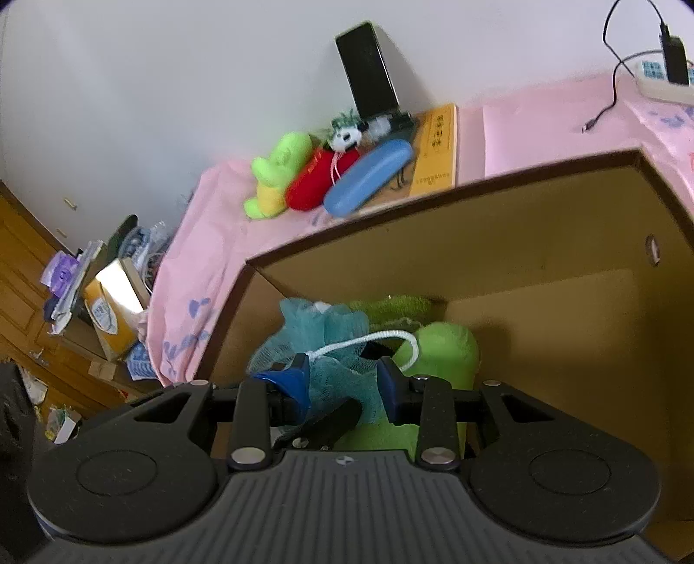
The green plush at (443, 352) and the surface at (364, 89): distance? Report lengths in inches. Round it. Approximately 17 inches
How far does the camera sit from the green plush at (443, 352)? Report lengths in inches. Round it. Approximately 7 inches
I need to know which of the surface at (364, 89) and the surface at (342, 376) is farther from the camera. The surface at (364, 89)
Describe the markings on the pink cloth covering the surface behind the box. Small blue printed shapes
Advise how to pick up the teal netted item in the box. Pinch it gently, avoiding snagging the mesh.
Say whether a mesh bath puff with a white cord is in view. Yes, a mesh puff with a white cord is in view.
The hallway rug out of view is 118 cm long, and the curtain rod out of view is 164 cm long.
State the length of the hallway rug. The hallway rug is 118 cm long.
